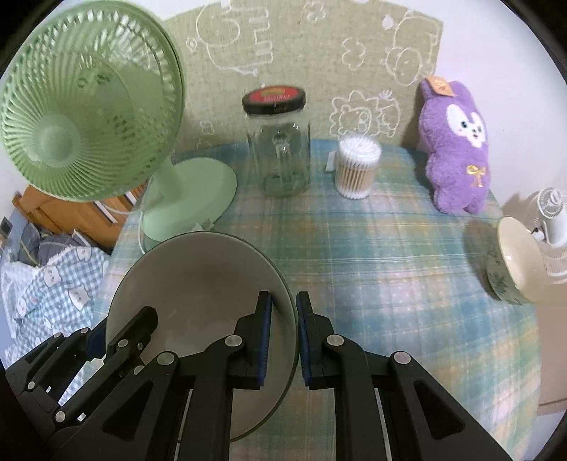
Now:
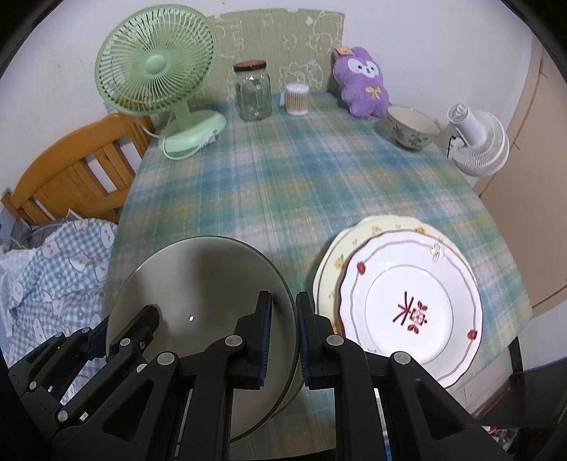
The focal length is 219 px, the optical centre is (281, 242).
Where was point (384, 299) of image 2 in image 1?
out of view
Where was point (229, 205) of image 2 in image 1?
hidden
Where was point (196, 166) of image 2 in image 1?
hidden
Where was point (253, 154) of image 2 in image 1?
hidden
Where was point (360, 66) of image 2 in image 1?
[464, 124]
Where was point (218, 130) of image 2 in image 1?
[216, 214]
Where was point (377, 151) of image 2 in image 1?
[459, 310]
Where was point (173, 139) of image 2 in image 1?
[153, 218]
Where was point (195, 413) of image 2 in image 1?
on the gripper
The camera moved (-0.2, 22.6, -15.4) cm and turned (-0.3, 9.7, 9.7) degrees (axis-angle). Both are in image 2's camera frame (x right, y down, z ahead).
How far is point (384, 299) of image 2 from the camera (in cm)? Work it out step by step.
Match in image 1: out of view, so can't triangulate
Depth by eye ~ 20.4 cm
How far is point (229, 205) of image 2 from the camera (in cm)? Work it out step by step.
Match in image 1: hidden, so can't triangulate
Depth by eye ~ 31.2 cm
